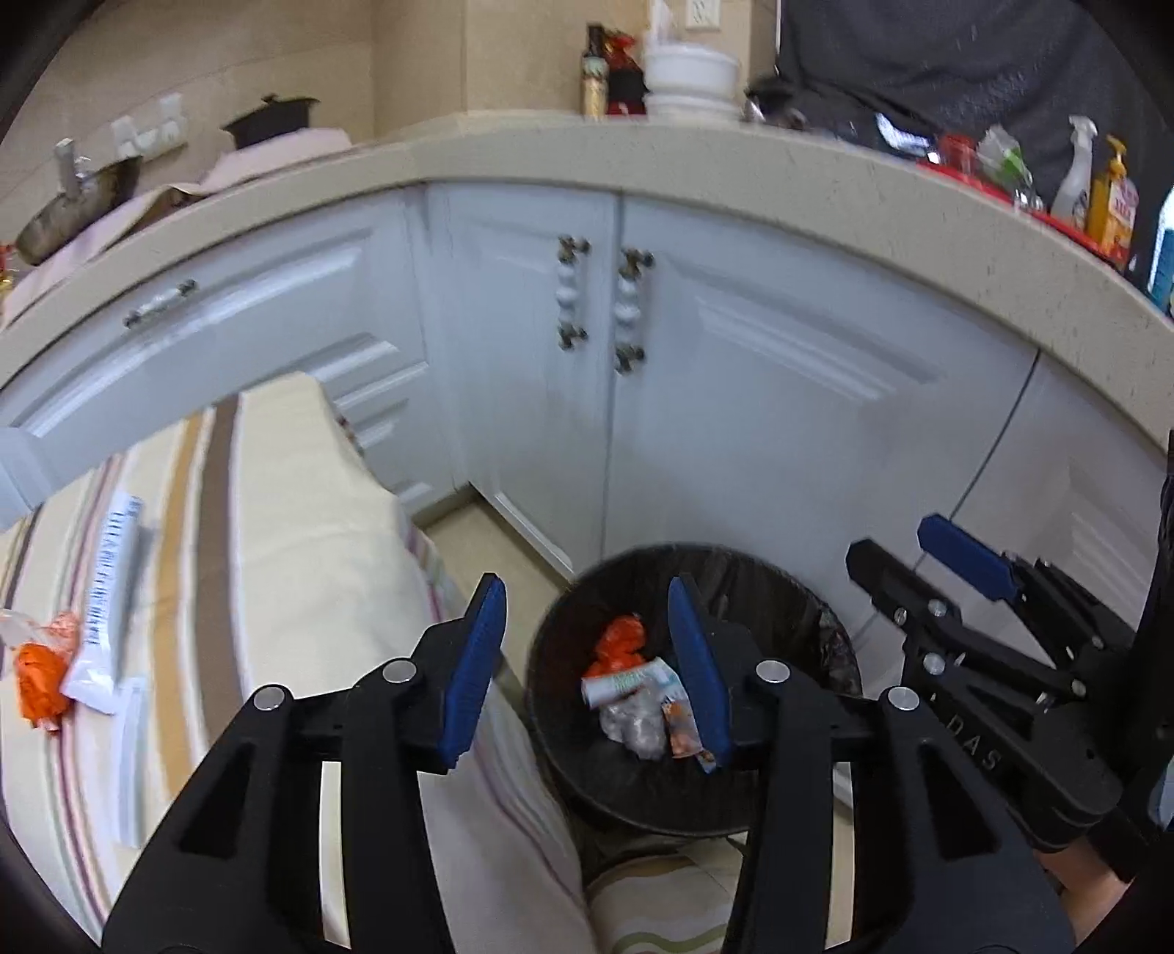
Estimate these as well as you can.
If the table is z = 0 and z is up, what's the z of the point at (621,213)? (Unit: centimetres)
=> about 10.4 centimetres
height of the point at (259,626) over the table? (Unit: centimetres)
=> about 0.0 centimetres
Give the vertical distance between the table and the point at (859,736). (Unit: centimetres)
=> about 8.0 centimetres
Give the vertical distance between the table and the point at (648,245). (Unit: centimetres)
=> about 8.0 centimetres
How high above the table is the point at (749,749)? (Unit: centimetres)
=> about 8.0 centimetres
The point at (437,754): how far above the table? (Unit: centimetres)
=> about 7.9 centimetres
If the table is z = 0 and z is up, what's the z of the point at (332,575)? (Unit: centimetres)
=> about 0.0 centimetres
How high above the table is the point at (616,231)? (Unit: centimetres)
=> about 8.6 centimetres
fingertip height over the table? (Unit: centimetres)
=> about 4.6 centimetres
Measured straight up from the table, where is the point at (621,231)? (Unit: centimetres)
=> about 8.7 centimetres
